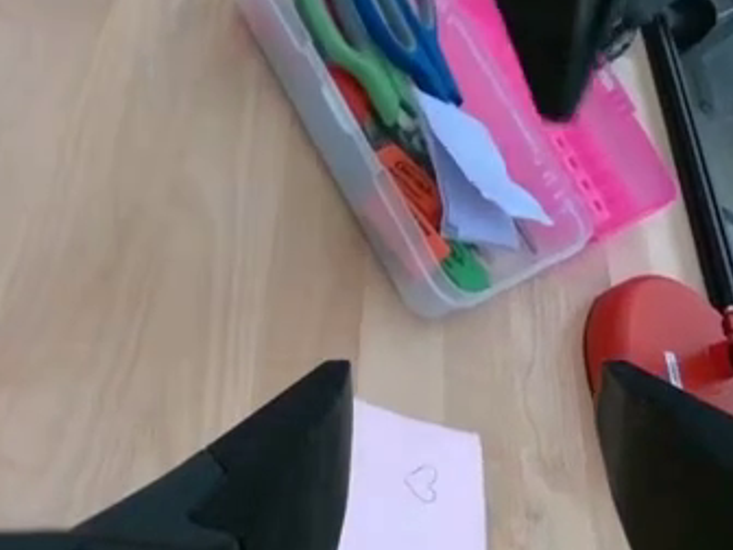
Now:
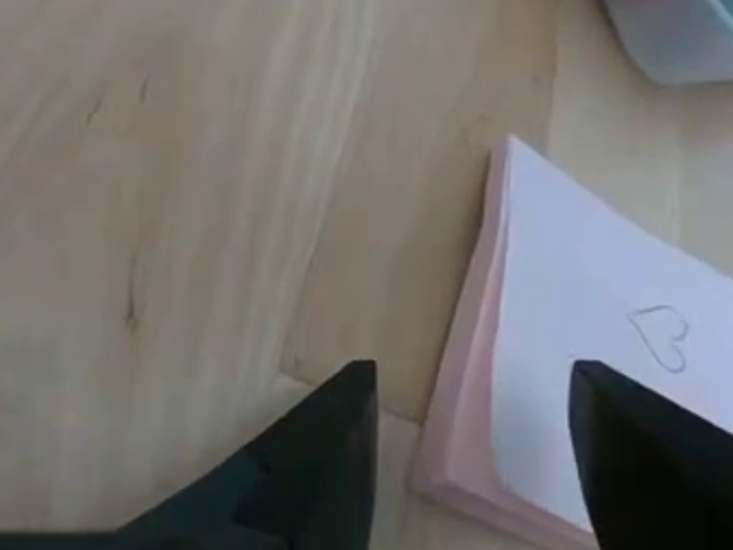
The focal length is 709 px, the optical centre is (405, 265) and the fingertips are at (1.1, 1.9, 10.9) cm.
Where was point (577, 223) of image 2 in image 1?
[374, 432]
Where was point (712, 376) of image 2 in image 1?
[451, 498]
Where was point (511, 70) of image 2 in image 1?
[335, 342]
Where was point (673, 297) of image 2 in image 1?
[429, 458]
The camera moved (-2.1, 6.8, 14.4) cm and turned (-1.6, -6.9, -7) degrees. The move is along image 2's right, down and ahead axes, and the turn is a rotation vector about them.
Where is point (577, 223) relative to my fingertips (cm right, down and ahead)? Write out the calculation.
Match in image 1: (374, 432)
Lens distortion: small
Corrected for the turn = (374, 432) rotated by (1.6, 6.9, 7) degrees = (440, 412)
Disparity in y = 412 - 223 = 189 px
Pixels from centre = 412 - 265 = 147 px
Depth = (focal length * move down - pixels from centre * move ahead) / disparity = (709 * 6.8 - 147 * 14.4) / 189 = (4821.2 - 2116.8) / 189 = 2704.4 / 189 = 14.3 cm
Right of the camera = (x - centre x) * depth / focal length = (577 - 405) * 14.3 / 709 = 3.5 cm
Down from the camera = (y - centre y) * depth / focal length = (223 - 265) * 14.3 / 709 = -0.8 cm
Offset = (right, down, depth) - fingertips = (3.5, -0.8, 14.3) - (1.1, 1.9, 10.9) = (2.4, -2.7, 3.4) cm
Would the fingertips close on that exact spot? no
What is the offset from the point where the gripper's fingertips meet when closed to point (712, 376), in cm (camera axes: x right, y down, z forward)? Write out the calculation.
Match in image 1: (451, 498)
Lens distortion: small
Corrected for the turn = (451, 498) rotated by (1.6, 6.9, 7) degrees = (509, 488)
Disparity in x = 509 - 712 = -203 px
Pixels from centre = 509 - 405 = 104 px
Depth = (focal length * move right - pixels from centre * move ahead) / disparity = (709 * (-2.1) - 104 * 14.4) / (-203) = (-1488.9 - 1497.6) / (-203) = -2986.5 / (-203) = 14.7 cm
Right of the camera = (x - centre x) * depth / focal length = (712 - 405) * 14.7 / 709 = 6.4 cm
Down from the camera = (y - centre y) * depth / focal length = (376 - 265) * 14.7 / 709 = 2.3 cm
Offset = (right, down, depth) - fingertips = (6.4, 2.3, 14.7) - (1.1, 1.9, 10.9) = (5.3, 0.4, 3.8) cm
Would the fingertips close on that exact spot? no
